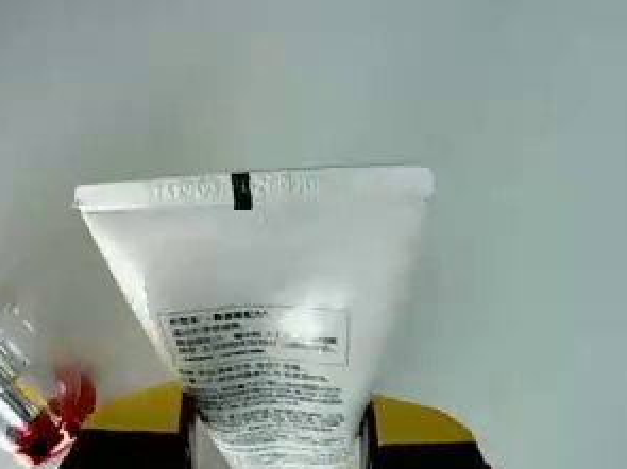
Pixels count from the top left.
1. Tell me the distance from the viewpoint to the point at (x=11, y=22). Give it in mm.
118 mm
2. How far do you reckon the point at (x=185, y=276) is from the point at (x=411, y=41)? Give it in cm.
14.9 cm
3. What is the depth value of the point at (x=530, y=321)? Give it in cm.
24.4 cm
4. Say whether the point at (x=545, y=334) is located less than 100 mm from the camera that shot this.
no
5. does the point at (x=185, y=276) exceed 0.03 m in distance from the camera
yes
